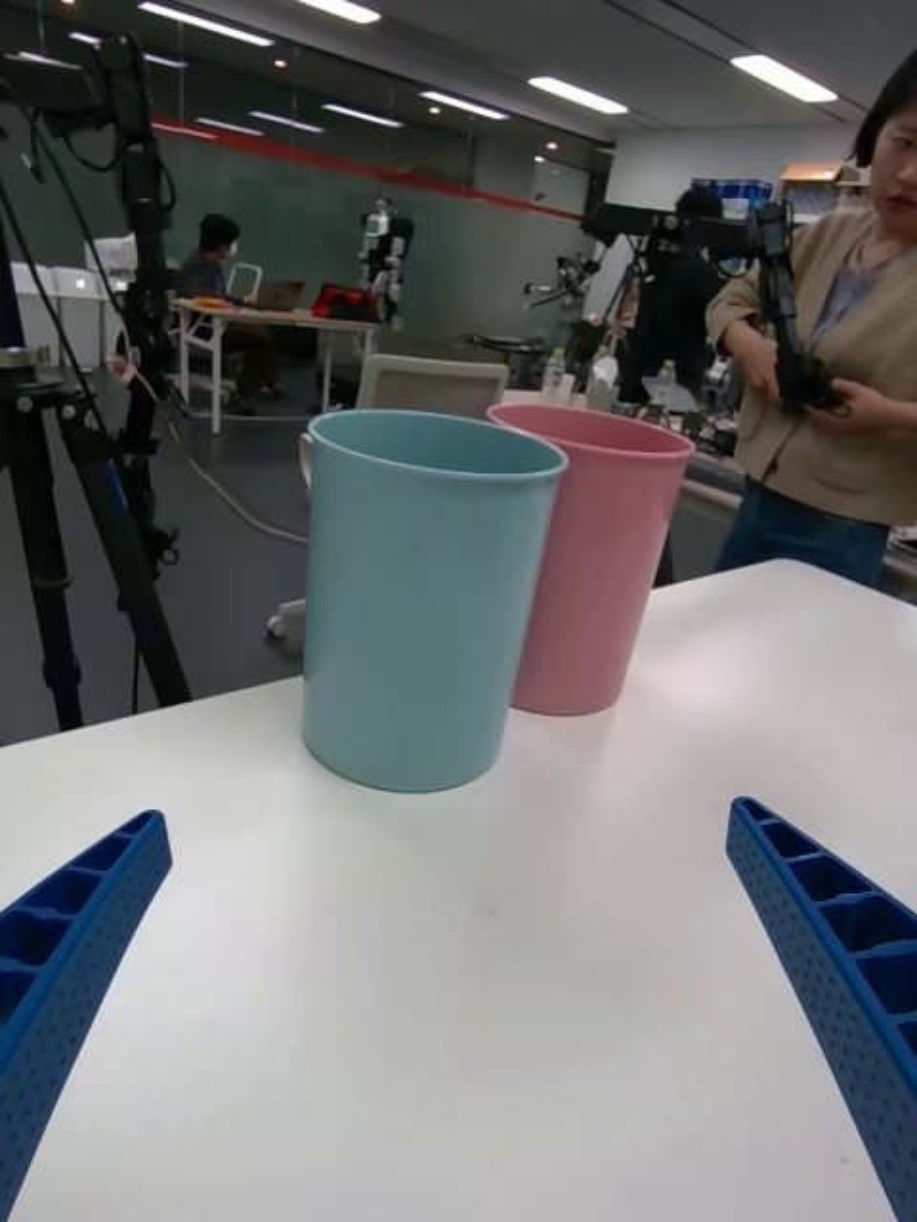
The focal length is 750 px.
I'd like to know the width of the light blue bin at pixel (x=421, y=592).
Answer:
Roughly 13 centimetres.
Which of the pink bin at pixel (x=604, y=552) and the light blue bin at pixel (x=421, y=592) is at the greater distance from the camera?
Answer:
Probably the pink bin.
